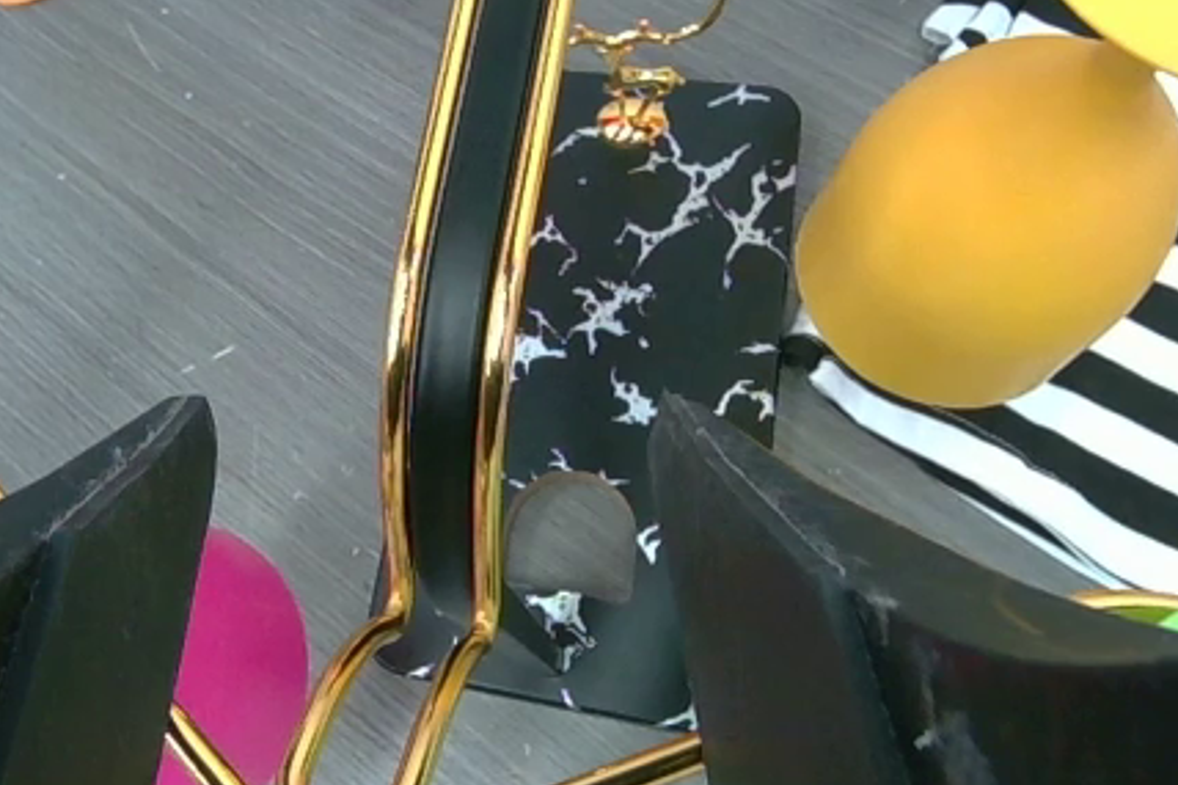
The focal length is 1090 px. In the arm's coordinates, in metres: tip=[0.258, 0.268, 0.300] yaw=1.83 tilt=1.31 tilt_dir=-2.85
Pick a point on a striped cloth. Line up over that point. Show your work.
Striped cloth: at (1171, 466)
Spot straight below the gripper: (453, 467)
Gap right in the picture ≈ 0.227 m
Gap up in the picture ≈ 0.060 m
Picture right, in the arm's axes = (cos(yaw), sin(yaw)) = (cos(1.83), sin(1.83)) = (-0.256, 0.967)
Picture up, in the arm's axes = (-sin(yaw), cos(yaw)) = (-0.967, -0.256)
Move = gap right * picture right + gap up * picture up = 0.227 * (-0.256, 0.967) + 0.060 * (-0.967, -0.256) = (-0.116, 0.204) m
Goal = tip + move = (0.258, 0.268) + (-0.116, 0.204) = (0.142, 0.472) m
Distance to move = sqrt((-0.116)^2 + 0.204^2) = 0.235 m
Lined up before the move (within 0.02 m)? 0.235 >= 0.02, so no
